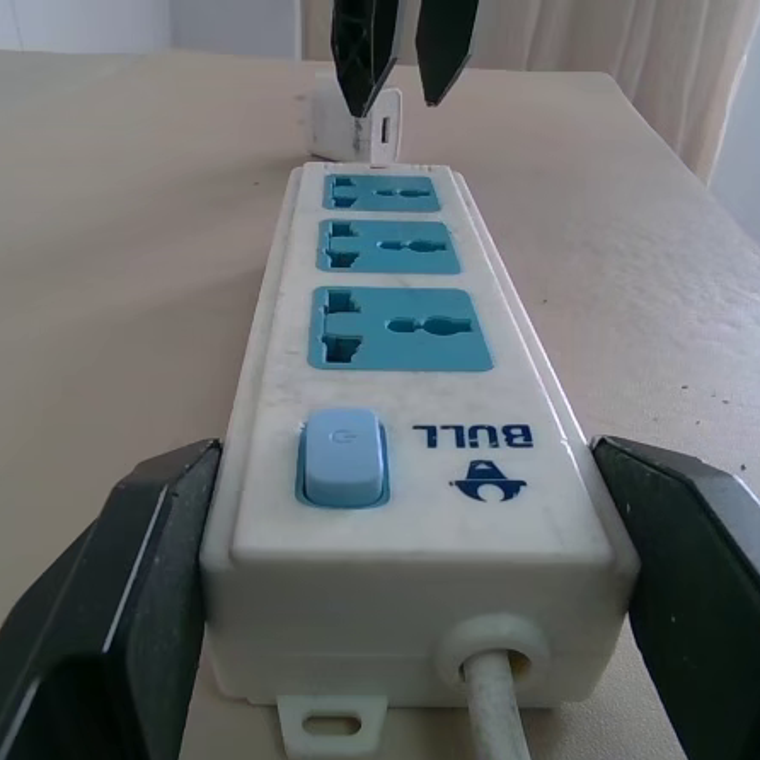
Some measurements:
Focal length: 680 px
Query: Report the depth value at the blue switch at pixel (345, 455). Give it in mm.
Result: 91 mm.
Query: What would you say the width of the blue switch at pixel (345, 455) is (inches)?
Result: 0.4 in.
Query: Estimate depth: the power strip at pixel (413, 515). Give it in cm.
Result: 8.7 cm.
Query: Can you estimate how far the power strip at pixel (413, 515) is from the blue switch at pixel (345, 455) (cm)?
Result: 1.2 cm.
